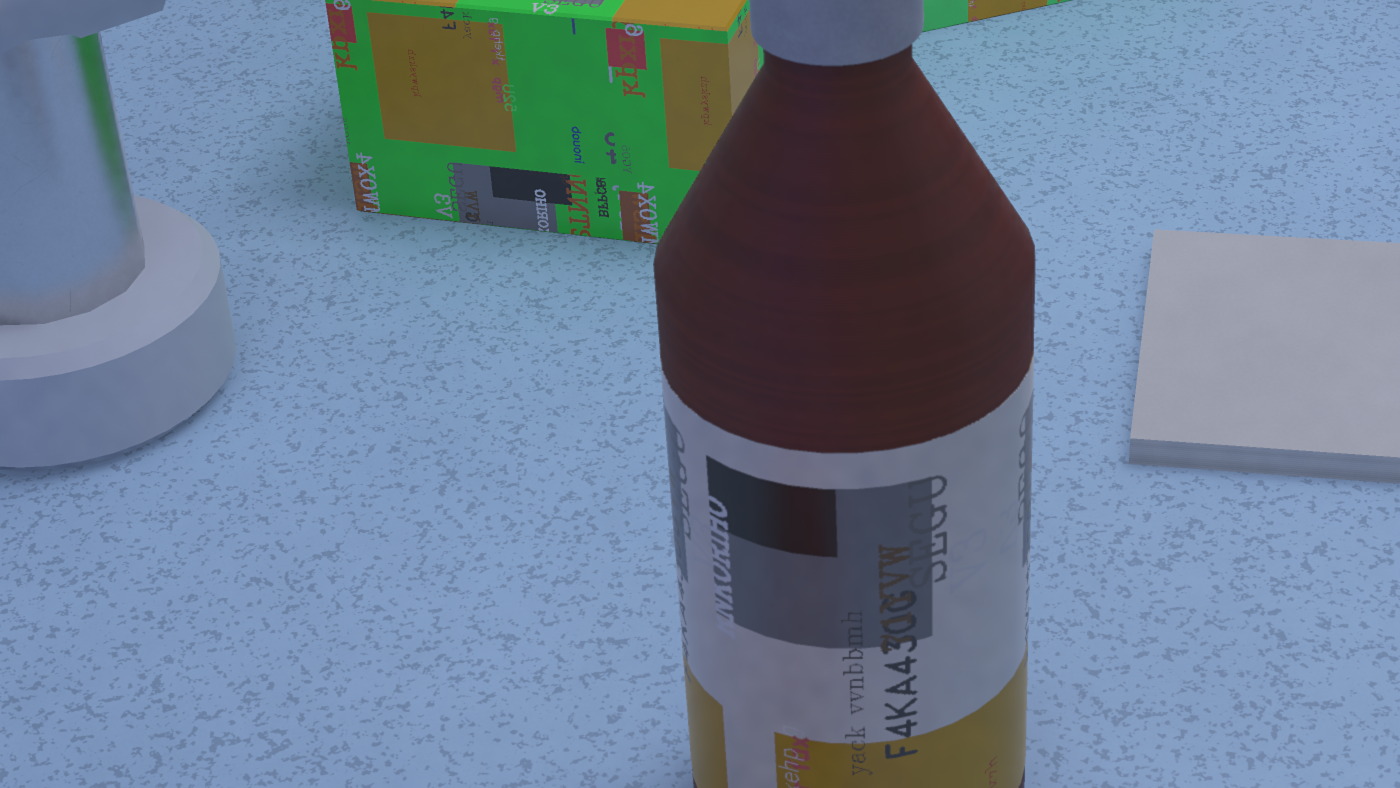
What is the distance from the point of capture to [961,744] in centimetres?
50.8

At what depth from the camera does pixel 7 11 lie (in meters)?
0.612

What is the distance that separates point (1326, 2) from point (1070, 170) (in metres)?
0.138

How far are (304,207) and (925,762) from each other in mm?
341

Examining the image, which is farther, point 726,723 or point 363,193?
point 363,193

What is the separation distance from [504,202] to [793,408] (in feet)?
1.023

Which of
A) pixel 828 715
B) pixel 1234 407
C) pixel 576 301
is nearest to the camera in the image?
pixel 828 715

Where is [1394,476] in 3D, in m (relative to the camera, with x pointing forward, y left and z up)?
(0.636, -0.169, -0.020)

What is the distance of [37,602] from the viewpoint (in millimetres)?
628

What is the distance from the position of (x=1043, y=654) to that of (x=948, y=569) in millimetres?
119

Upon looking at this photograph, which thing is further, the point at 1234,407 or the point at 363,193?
the point at 363,193

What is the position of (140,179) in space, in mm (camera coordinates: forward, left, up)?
(797, 171, 65)

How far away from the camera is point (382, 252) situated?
753mm

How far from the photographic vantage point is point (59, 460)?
2.190ft

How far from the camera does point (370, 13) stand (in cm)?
73.2

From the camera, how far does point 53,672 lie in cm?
60.7

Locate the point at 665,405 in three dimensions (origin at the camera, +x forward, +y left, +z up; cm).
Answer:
(48.9, 0.6, -0.2)

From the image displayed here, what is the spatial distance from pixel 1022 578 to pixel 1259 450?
0.156 m

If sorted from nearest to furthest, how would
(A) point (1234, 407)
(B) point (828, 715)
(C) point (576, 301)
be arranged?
(B) point (828, 715)
(A) point (1234, 407)
(C) point (576, 301)

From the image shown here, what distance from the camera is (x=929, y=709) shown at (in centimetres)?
49.8

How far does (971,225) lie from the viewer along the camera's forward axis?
1.500 feet

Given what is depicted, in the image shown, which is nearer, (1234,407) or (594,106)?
(1234,407)

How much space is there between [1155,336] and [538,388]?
16.3 centimetres
